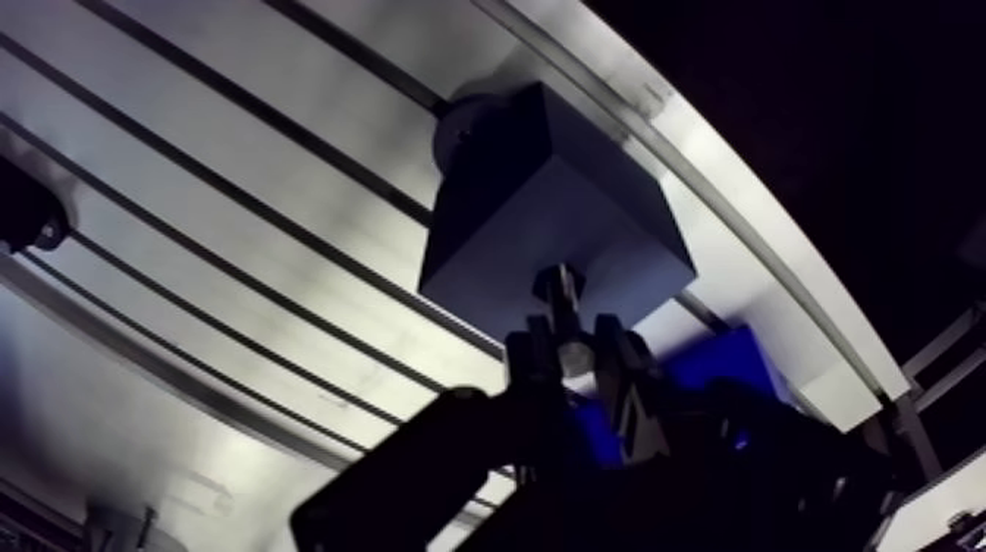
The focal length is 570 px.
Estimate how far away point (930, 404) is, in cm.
185.2
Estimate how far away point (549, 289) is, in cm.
19.3
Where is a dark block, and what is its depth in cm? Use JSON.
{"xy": [549, 201], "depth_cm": 17.9}
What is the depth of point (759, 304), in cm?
29.2
